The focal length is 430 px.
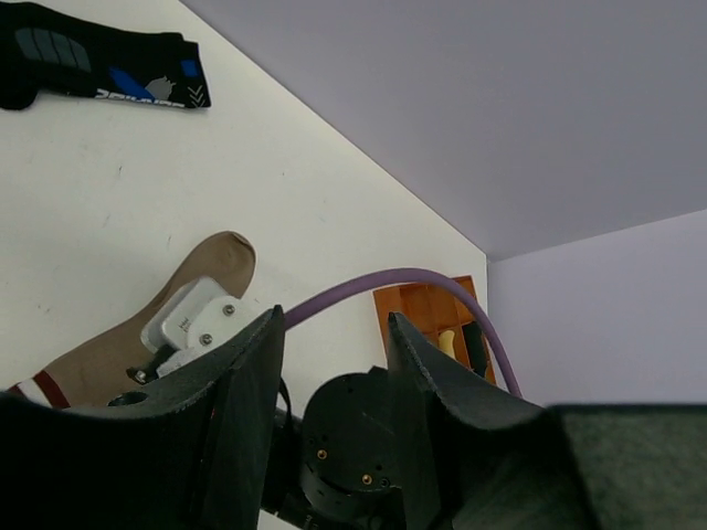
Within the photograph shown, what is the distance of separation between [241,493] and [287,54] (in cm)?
63.2

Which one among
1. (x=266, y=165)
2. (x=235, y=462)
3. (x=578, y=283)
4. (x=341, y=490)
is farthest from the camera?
(x=578, y=283)

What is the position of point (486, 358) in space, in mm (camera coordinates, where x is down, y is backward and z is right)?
(173, -825, 258)

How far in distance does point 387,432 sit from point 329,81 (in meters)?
0.57

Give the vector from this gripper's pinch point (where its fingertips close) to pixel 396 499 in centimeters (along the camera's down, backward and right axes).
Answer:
(9.4, -5.8, 2.7)

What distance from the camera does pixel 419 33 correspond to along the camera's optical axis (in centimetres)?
55.9

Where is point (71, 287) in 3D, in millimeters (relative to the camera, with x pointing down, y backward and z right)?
(18, -394, -259)

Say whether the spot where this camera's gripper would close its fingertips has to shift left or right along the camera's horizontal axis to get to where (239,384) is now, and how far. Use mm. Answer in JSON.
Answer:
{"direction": "left", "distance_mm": 18}

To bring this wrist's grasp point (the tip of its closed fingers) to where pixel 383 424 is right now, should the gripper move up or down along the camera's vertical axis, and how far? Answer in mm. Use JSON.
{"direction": "down", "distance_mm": 57}

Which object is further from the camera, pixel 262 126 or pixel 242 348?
pixel 262 126

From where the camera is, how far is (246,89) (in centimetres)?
60.6

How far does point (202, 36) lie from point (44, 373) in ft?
1.49

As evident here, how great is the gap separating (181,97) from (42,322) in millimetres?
292

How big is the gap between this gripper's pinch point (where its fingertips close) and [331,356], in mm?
476

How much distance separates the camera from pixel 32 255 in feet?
1.24

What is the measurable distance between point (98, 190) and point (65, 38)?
15.3 centimetres

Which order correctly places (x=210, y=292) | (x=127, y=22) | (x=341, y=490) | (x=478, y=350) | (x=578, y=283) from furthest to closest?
(x=578, y=283) > (x=478, y=350) > (x=127, y=22) > (x=210, y=292) > (x=341, y=490)

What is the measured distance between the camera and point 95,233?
0.42m

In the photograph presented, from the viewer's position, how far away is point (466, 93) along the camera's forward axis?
63.3 centimetres

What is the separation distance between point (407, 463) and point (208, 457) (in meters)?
0.04

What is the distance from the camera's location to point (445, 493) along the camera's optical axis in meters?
0.06

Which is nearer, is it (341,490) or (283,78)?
(341,490)

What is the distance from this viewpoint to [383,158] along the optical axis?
2.588 ft

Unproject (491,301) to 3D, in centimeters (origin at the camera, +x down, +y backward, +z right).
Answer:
(8.3, -105.0, 33.8)

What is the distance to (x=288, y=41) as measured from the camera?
59.4 cm

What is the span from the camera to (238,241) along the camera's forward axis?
0.53m

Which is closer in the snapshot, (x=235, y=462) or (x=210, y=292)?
(x=235, y=462)
